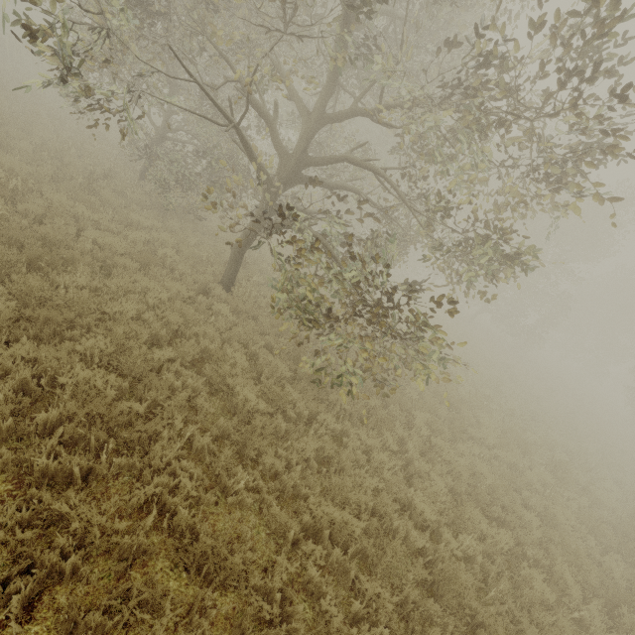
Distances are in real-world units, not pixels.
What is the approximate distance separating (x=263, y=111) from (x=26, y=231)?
564 centimetres

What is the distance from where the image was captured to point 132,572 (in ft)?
10.8

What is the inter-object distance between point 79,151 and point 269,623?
60.4 feet

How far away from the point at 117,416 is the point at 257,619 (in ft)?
10.0

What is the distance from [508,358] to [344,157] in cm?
2253

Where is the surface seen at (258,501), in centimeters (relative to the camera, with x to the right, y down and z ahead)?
(-86, 268, 462)

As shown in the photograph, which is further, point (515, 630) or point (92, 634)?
point (515, 630)

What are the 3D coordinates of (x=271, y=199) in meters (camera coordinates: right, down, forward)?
(-1.24, -3.17, 8.55)

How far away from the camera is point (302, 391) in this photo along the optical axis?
7113 millimetres

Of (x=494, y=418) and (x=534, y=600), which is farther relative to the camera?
(x=494, y=418)

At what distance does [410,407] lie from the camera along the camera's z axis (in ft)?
30.0

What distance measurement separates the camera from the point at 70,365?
15.4 ft

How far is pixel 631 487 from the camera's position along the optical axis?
12539mm

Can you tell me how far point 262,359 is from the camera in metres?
7.29

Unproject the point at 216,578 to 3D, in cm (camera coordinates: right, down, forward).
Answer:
(-104, 271, 329)

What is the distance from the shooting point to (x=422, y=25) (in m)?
7.74

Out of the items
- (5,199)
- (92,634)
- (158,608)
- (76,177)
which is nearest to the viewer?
(92,634)

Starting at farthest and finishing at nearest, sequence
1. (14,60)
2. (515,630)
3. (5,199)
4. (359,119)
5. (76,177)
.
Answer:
(14,60) > (359,119) > (76,177) > (5,199) > (515,630)

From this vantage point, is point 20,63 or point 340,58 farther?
point 20,63

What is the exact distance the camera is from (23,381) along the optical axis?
13.8 feet

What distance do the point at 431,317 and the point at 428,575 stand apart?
3.85 metres

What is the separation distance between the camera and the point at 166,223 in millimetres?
11180
